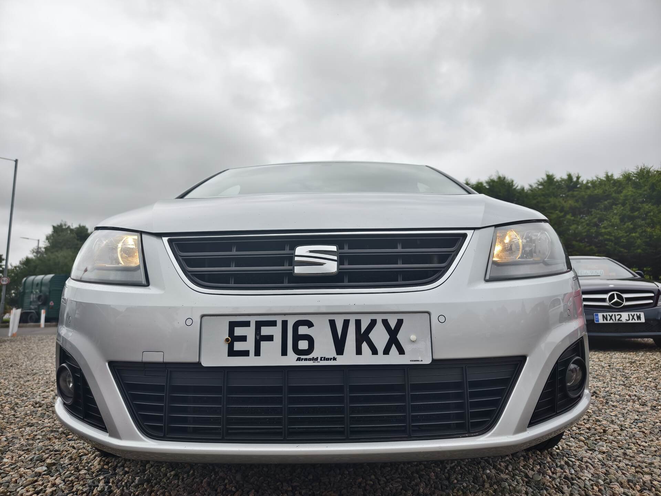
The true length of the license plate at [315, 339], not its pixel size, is 60 centimetres.
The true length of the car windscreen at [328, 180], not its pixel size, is 125 centimetres.
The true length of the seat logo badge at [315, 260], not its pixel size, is 13 centimetres.
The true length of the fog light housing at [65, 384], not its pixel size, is 12 centimetres.
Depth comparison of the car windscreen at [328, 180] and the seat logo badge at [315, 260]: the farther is the car windscreen.
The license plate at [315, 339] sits 138 centimetres from the camera.
